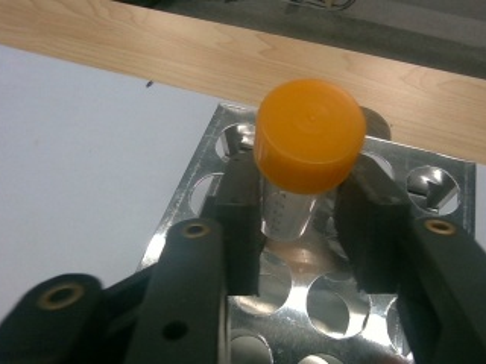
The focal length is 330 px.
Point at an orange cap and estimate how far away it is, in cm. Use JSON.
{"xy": [312, 126], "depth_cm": 5.6}
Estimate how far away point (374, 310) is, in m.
0.095
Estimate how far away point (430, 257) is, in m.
0.062
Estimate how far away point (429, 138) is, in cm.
24.0
